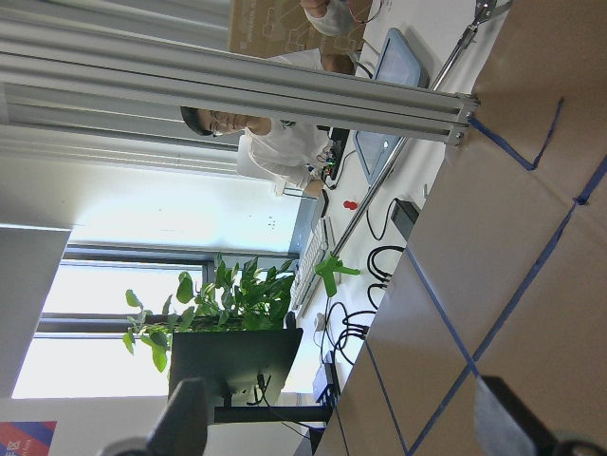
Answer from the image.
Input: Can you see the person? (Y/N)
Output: Y
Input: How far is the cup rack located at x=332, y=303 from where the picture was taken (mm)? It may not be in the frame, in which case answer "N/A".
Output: N/A
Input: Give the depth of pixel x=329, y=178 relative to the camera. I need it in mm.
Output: About 1589 mm
